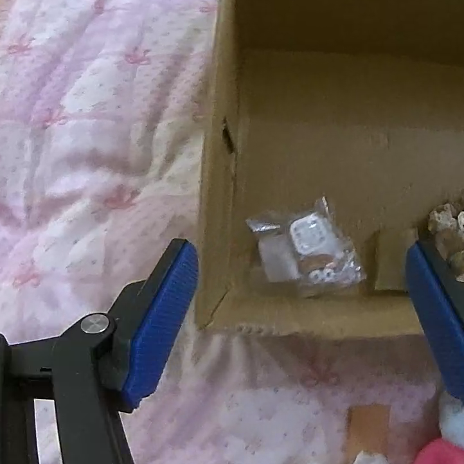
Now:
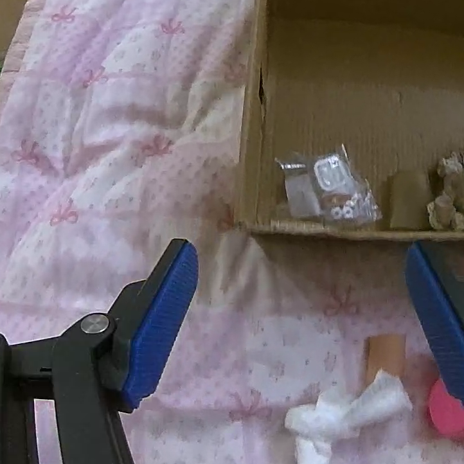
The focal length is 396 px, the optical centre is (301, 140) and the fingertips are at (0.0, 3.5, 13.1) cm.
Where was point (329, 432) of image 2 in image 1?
out of view
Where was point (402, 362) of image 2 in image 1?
[385, 432]
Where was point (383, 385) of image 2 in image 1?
out of view
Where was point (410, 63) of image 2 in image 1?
[399, 99]
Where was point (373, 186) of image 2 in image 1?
[357, 244]
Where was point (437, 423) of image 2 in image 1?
out of view
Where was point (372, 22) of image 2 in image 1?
[356, 52]
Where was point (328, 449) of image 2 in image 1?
out of view
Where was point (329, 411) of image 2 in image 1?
out of view
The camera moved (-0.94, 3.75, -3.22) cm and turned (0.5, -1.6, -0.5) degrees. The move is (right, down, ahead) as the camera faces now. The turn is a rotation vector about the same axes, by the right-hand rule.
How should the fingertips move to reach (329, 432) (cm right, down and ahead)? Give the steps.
Same point in image 1: out of view, so can't triangulate
Depth ≈ 16.9 cm
Right of the camera ≈ 1.5 cm
Down from the camera ≈ 15.6 cm
Offset = (right, down, depth) - fingertips = (1.5, 15.6, 16.9) - (0.0, 3.5, 13.1) = (1.5, 12.1, 3.8) cm
Would the fingertips close on that exact spot? no
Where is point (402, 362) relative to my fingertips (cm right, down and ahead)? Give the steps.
Same point in image 1: (385, 432)
Lens distortion: too large to triangulate
Depth ≈ 21.6 cm
Right of the camera ≈ 6.4 cm
Down from the camera ≈ 14.0 cm
Offset = (right, down, depth) - fingertips = (6.4, 14.0, 21.6) - (0.0, 3.5, 13.1) = (6.4, 10.5, 8.5) cm
Would the fingertips close on that exact spot? no
